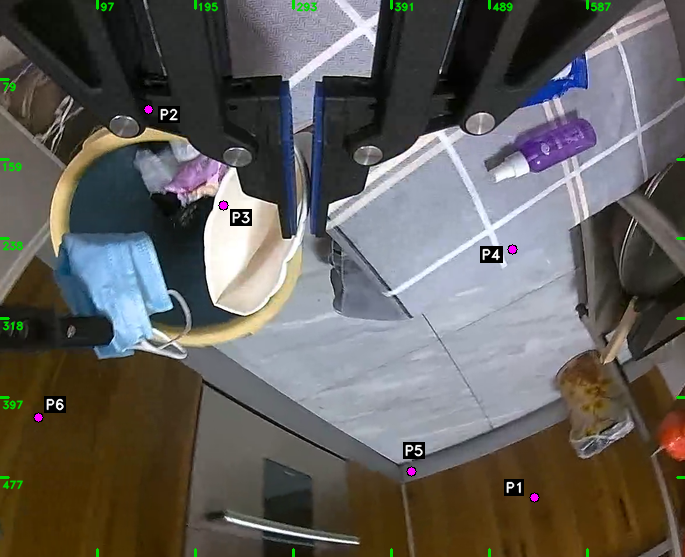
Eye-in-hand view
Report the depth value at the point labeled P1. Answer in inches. 39.9
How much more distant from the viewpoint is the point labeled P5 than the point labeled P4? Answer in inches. 38.4
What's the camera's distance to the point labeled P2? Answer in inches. 2.6
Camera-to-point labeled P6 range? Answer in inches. 13.4
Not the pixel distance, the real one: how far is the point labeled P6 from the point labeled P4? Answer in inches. 26.4
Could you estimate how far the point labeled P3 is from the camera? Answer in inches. 5.5
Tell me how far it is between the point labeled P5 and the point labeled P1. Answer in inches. 22.0
